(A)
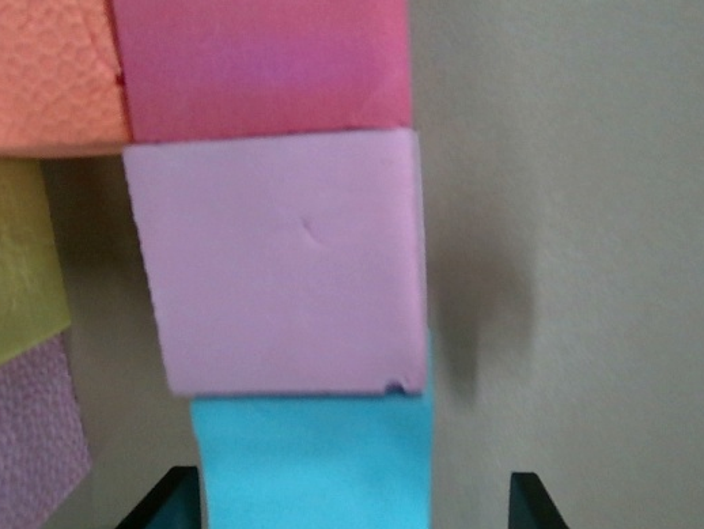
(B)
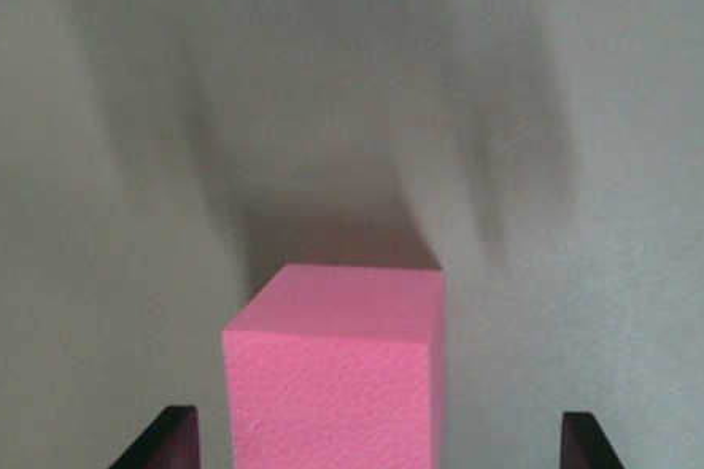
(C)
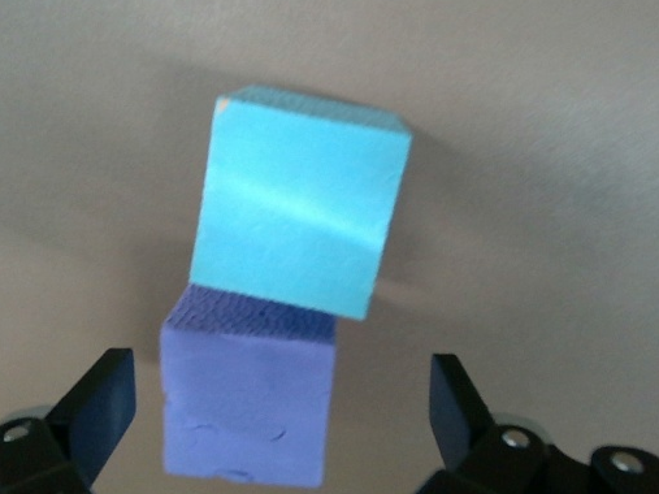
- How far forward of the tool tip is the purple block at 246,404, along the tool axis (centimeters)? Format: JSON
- {"estimate_cm": 0.9}
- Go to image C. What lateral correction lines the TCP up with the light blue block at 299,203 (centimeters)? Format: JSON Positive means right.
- {"right_cm": 0.6}
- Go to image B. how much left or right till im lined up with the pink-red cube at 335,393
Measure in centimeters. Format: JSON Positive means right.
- {"right_cm": -1.3}
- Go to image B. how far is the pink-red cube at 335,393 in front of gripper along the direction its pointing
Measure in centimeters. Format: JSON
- {"estimate_cm": 0.8}
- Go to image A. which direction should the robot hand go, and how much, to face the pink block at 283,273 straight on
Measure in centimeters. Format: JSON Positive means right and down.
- {"right_cm": -1.3, "down_cm": -7.2}
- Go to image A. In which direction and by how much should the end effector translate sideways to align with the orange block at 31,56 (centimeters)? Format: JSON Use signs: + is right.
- {"right_cm": -6.3}
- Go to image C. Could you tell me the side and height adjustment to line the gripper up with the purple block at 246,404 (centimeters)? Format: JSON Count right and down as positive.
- {"right_cm": -1.4, "down_cm": 1.4}
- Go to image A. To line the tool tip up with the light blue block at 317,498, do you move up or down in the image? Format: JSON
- {"estimate": "up"}
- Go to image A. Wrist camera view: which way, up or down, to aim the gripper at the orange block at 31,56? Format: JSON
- {"estimate": "up"}
